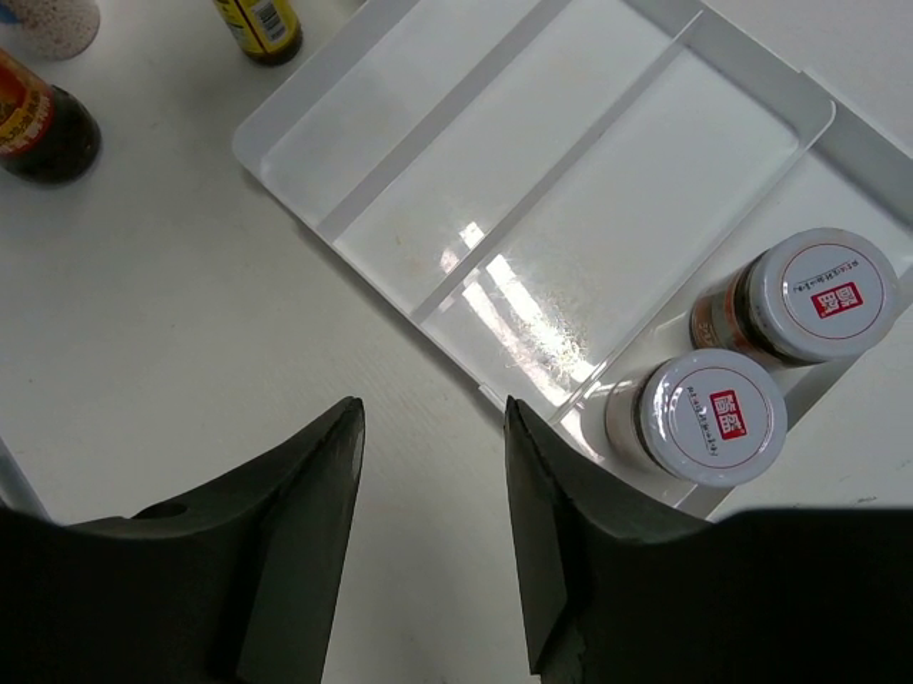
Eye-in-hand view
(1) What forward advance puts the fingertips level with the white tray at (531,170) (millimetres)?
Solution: 239 millimetres
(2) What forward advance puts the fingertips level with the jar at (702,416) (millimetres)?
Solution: 51 millimetres
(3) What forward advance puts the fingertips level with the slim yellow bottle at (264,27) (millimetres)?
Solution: 303 millimetres
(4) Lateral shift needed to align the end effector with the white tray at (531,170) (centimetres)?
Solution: right by 5.3 centimetres
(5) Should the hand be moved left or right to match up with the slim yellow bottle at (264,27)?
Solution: left
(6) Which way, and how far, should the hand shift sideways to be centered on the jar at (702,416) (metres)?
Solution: right by 0.114 metres
